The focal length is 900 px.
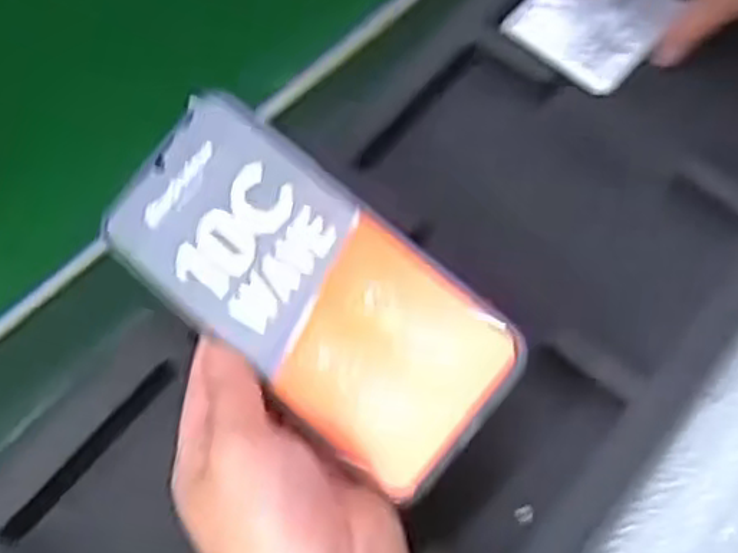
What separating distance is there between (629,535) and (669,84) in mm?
245

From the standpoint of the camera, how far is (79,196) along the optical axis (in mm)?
1057

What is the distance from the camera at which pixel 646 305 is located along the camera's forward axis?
0.421m

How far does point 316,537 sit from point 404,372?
0.262 feet

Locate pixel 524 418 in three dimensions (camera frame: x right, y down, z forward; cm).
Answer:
(7.3, 6.6, 42.0)

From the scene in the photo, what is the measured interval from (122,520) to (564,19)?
0.353m

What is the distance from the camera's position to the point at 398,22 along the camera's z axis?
57.5 centimetres

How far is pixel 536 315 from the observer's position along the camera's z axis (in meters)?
0.426

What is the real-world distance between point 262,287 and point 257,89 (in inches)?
27.22

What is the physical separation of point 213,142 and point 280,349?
9.1cm

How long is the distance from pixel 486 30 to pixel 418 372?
22.9cm

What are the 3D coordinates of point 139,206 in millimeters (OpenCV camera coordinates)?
(-93, -29, 385)

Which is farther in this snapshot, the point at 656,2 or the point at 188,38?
the point at 188,38

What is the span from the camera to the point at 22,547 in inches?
16.59

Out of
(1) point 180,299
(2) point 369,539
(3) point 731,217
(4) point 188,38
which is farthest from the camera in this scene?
(4) point 188,38

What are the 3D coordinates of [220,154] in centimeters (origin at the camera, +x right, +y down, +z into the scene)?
(-6.0, -5.0, 38.0)

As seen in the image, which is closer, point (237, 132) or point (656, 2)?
point (237, 132)

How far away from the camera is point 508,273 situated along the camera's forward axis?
439 mm

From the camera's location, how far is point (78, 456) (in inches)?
17.14

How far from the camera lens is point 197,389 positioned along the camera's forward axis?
0.366m

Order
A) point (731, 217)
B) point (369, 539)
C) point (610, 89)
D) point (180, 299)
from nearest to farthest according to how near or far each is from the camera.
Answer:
1. point (369, 539)
2. point (180, 299)
3. point (731, 217)
4. point (610, 89)

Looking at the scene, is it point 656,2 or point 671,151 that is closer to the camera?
point 671,151

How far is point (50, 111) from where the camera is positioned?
0.989 metres
